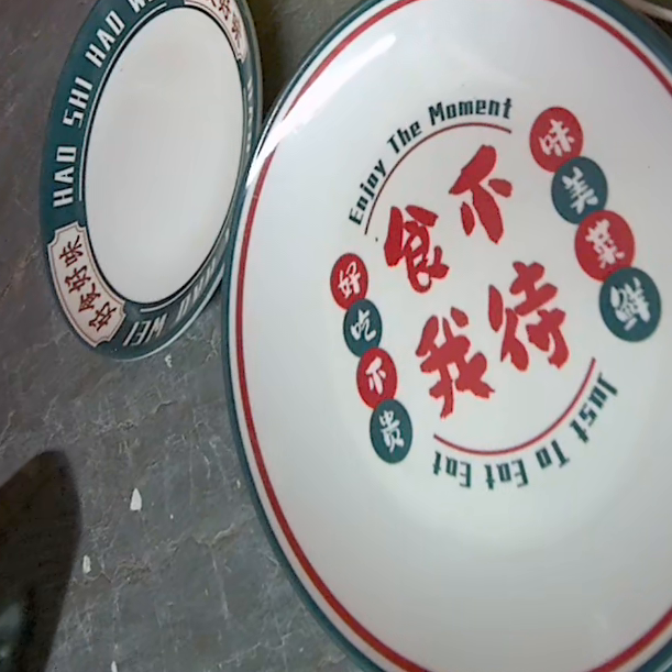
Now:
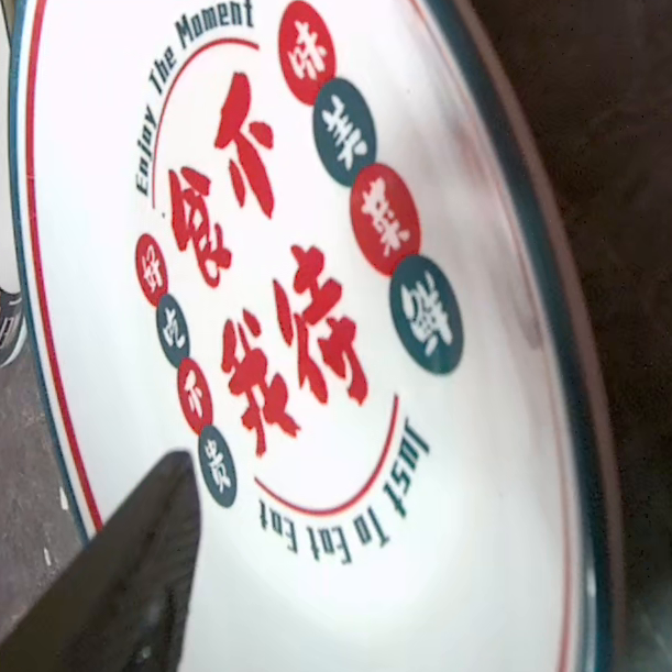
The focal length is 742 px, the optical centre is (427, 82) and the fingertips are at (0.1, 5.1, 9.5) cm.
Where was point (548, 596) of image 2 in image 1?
out of view
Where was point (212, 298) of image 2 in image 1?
[418, 300]
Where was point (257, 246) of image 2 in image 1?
[478, 262]
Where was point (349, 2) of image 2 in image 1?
[608, 115]
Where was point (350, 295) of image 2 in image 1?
[563, 294]
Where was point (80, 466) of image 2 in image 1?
[253, 438]
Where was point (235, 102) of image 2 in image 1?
[478, 165]
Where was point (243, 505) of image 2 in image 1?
[416, 458]
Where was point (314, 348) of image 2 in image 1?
[520, 331]
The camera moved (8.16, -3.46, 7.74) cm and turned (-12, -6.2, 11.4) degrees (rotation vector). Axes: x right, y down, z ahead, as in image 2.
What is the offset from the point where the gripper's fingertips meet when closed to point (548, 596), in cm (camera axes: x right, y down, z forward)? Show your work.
Same point in image 1: out of view, so can't triangulate
Depth ≈ 9.8 cm
Right of the camera ≈ 1.6 cm
Down from the camera ≈ 6.4 cm
Offset = (right, down, depth) − fingertips = (1.6, 6.4, 9.8) − (0.1, 5.1, 9.5) = (1.5, 1.3, 0.3) cm
Would closing now pinch that exact spot? maybe
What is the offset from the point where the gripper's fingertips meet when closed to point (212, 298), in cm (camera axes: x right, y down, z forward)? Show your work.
Same point in image 1: (418, 300)
Lens distortion: small
Corrected for the turn = (418, 300) rotated by (12, 6.2, -11.4) degrees = (524, 130)
Shift in x = 524 − 212 = 312 px
Pixels from centre = 524 − 427 = 97 px
Depth = (focal length × move right − pixels from centre × move ahead) ÷ shift = (742 × 8.16 − 97 × 7.74) ÷ 312 = (6054.72 − 750.78) ÷ 312 = 5303.94 ÷ 312 = 17.0 cm
Right of the camera ≈ -4.9 cm
Down from the camera ≈ 4.6 cm
Offset = (right, down, depth) − fingertips = (-4.9, 4.6, 17.0) − (0.1, 5.1, 9.5) = (-5.0, -0.5, 7.5) cm
Would closing now pinch that exact spot? no
